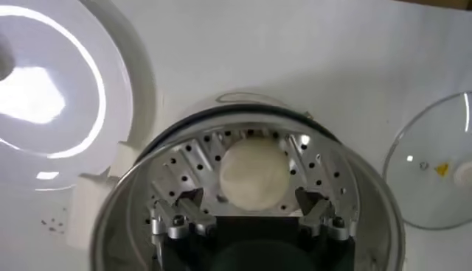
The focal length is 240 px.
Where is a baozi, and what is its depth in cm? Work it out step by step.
Location: (254, 172)
Endpoints: (254, 138), (254, 210)
Size in the image = 210 − 138 = 72 px
Real size ≈ 7.3 cm
Depth = focal length × real size / size in the image = 240 × 7.3 / 72 = 24.3 cm
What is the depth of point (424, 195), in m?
0.469
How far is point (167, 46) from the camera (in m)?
0.363
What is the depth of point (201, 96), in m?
0.391
